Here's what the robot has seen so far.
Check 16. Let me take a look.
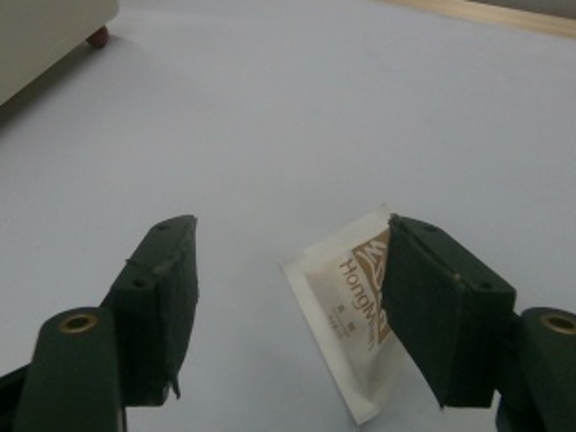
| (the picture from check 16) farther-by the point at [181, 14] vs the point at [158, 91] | 58 mm |
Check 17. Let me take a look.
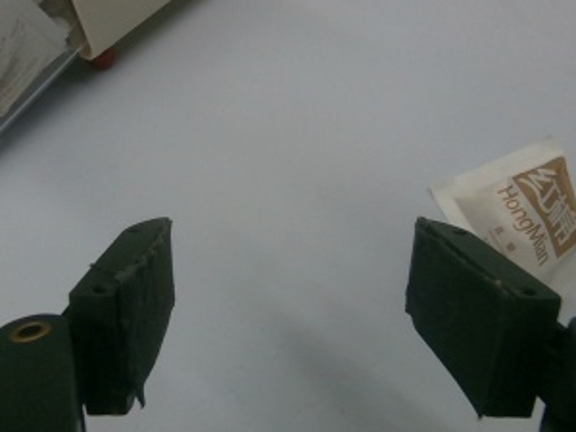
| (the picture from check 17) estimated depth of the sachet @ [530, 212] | 163 mm |
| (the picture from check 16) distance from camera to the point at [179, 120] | 234 mm |
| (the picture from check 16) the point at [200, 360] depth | 152 mm |
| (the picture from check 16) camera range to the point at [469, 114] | 240 mm |
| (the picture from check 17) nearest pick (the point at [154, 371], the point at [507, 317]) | the point at [507, 317] |
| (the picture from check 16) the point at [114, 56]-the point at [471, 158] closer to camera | the point at [471, 158] |
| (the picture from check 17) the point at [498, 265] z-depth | 79 mm |
